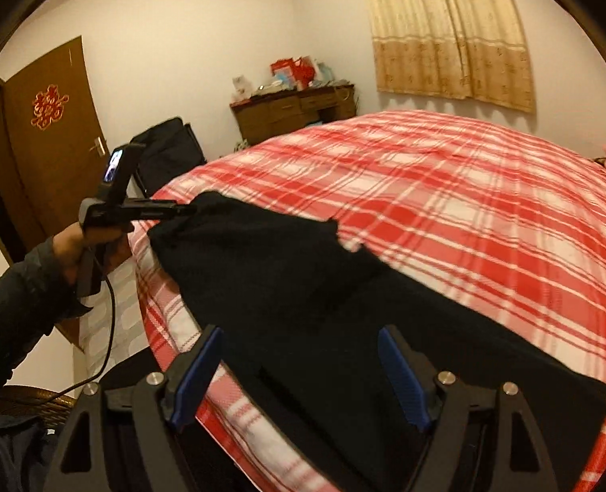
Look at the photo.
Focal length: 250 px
estimated 3D distance, the surface at column 369, row 149 to the surface at column 270, row 312 = 48 cm
camera-to-surface at column 184, row 379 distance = 7 cm
the surface at column 460, row 88 vs the surface at column 386, row 354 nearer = the surface at column 386, row 354
the surface at column 263, row 450-to-surface at column 351, row 60 depth gap = 196 cm
depth reading for the surface at column 270, row 312 = 20 cm
